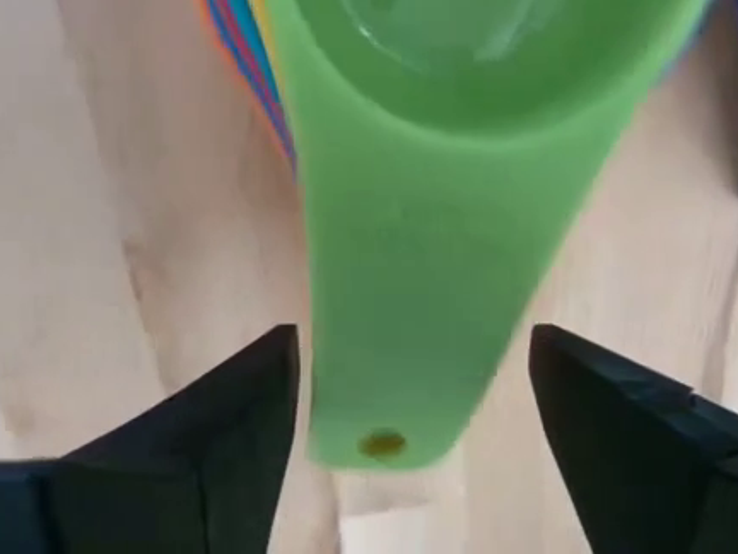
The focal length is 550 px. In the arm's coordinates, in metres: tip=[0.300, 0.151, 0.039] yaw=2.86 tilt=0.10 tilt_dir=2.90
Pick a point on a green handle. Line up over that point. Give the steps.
Green handle: at (400, 305)
Where the gripper would land: (424, 343)
Gap right in the image ≈ -0.007 m
Gap up in the image ≈ 0.014 m
Image right, in the arm's axes = (cos(yaw), sin(yaw)) = (cos(2.86), sin(2.86)) = (-0.961, 0.278)
Image up, in the arm's axes = (-sin(yaw), cos(yaw)) = (-0.278, -0.961)
Move = gap right × image right + gap up × image up = -0.007 × (-0.961, 0.278) + 0.014 × (-0.278, -0.961) = (0.003, -0.015) m
New position = tip + move = (0.300, 0.151) + (0.003, -0.015) = (0.303, 0.136) m
Length of the move = √(0.003² + (-0.015)²) = 0.015 m
Already lined up (within 0.02 m)? 0.015 < 0.02, so yes
